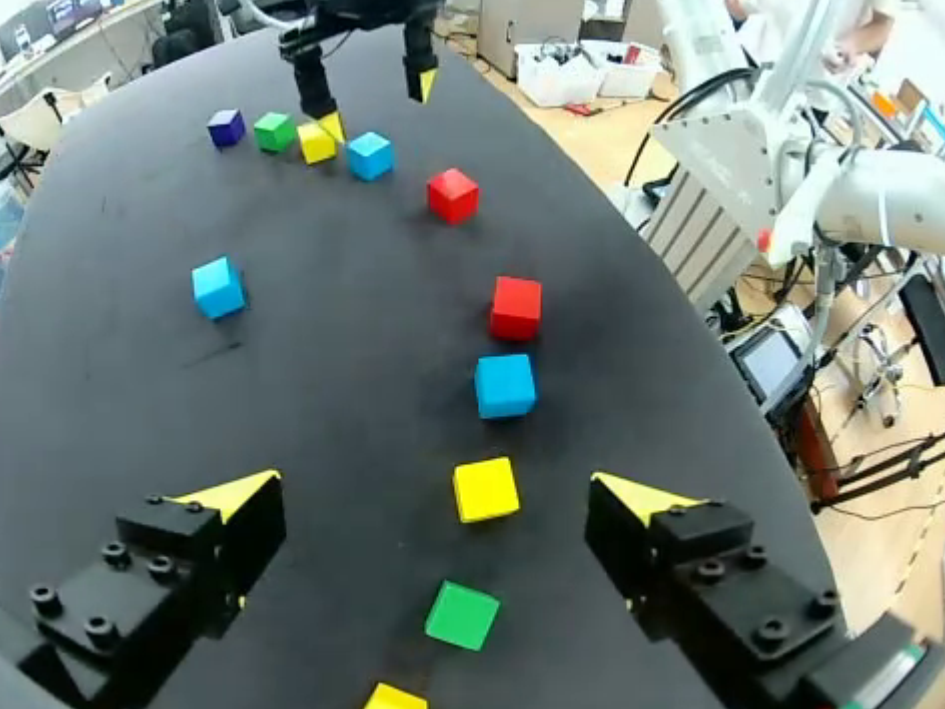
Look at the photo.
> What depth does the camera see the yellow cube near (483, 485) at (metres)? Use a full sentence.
Measured from the camera, the yellow cube near (483, 485) is 0.214 m away.
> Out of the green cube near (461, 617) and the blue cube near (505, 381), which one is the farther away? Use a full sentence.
Out of the green cube near (461, 617) and the blue cube near (505, 381), the one further from the camera is the blue cube.
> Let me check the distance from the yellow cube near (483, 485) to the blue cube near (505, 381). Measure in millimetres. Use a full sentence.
The blue cube near (505, 381) lies at a distance from the yellow cube near (483, 485) of about 63 mm.
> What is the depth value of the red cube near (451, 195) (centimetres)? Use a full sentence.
The estimated depth of the red cube near (451, 195) from the camera is 32.1 cm.
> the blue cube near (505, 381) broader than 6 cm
No.
